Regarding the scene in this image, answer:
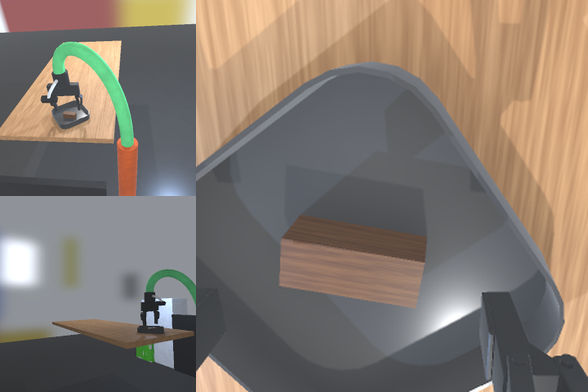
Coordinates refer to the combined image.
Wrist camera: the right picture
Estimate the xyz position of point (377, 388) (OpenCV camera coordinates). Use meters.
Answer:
(-0.008, 0.119, 0.243)

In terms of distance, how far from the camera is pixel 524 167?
180 millimetres

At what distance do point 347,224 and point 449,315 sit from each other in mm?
77

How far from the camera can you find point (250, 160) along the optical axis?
194mm

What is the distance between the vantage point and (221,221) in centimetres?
21.0

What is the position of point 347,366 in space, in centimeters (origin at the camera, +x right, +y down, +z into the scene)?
(-2.6, 10.2, 23.9)

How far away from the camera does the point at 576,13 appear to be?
15.2 cm

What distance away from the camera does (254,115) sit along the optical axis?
188 millimetres

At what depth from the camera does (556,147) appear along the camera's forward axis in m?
0.174

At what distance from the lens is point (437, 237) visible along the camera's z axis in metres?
0.197

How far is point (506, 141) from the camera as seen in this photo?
0.176 m

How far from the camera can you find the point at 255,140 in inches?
7.46

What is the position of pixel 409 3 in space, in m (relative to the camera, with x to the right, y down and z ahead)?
(0.008, -0.081, 0.160)
